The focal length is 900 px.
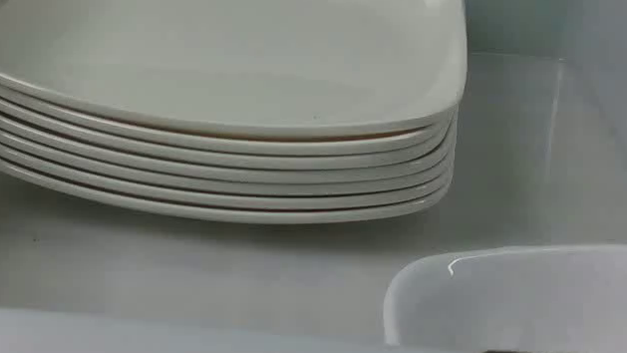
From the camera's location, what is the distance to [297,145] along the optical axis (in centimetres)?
37.2

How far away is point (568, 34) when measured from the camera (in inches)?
23.82

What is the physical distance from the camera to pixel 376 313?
37.6 cm

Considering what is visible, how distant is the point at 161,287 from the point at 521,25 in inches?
13.26

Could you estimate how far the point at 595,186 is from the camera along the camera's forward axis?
1.577 feet

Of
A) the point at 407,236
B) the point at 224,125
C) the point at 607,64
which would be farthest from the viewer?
the point at 607,64

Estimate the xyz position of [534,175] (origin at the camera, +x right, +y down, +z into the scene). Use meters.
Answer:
(0.114, -0.001, 0.486)

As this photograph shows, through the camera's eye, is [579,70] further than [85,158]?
Yes

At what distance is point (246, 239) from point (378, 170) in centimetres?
7.2

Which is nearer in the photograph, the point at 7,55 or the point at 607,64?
the point at 7,55

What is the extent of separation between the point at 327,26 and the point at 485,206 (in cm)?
12.8

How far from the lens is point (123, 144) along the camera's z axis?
381mm

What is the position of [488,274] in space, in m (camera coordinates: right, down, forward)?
(0.057, 0.032, 0.304)

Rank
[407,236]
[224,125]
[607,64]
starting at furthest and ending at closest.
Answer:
[607,64]
[407,236]
[224,125]

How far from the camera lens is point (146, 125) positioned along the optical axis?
375 millimetres

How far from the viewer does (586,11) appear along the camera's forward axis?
0.589 metres

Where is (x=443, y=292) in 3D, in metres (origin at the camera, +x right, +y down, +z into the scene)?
(0.041, 0.037, 0.293)

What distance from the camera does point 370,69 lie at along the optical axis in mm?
447

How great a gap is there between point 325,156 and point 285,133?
20 millimetres

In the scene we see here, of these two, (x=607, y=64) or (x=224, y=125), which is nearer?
(x=224, y=125)

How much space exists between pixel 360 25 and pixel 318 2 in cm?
3.6

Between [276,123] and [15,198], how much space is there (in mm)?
143

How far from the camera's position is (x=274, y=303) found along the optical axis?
14.78 inches
